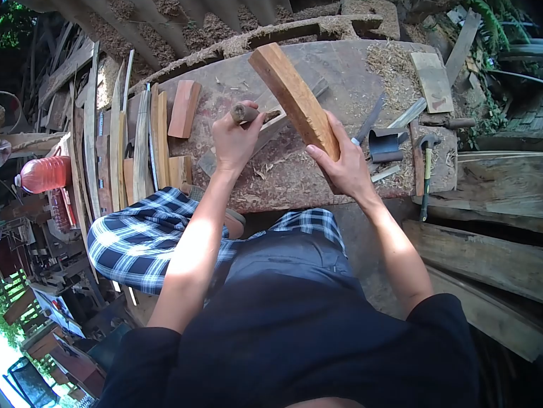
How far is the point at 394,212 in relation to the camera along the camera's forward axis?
1182mm

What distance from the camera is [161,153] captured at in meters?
0.606

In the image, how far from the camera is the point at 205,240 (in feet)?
1.039

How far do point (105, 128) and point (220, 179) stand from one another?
0.701 metres

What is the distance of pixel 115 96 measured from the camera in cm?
58.1

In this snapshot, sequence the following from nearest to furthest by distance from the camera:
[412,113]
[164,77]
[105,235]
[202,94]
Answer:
1. [105,235]
2. [412,113]
3. [202,94]
4. [164,77]

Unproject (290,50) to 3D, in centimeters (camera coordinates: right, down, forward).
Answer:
(6.4, -43.6, 51.1)

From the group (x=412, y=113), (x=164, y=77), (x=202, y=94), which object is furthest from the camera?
(x=164, y=77)

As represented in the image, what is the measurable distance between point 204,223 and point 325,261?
213 millimetres

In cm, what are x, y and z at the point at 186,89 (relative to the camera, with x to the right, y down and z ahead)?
(-24.2, -33.7, 53.8)

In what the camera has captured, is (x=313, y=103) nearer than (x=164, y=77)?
Yes

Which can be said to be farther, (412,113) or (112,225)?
(412,113)

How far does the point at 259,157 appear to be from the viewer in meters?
0.609

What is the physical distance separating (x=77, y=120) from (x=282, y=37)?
94.9cm

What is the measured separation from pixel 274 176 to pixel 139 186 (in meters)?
0.441

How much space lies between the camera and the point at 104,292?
1.482 meters

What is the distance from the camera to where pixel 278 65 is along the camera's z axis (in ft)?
0.963

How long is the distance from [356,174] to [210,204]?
0.767 ft

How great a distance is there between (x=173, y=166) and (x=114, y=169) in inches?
11.27

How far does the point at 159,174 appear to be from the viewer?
0.634 metres

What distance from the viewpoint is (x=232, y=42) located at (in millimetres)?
565

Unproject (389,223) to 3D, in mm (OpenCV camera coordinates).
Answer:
(191, 31, 314)

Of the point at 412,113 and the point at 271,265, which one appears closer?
the point at 271,265
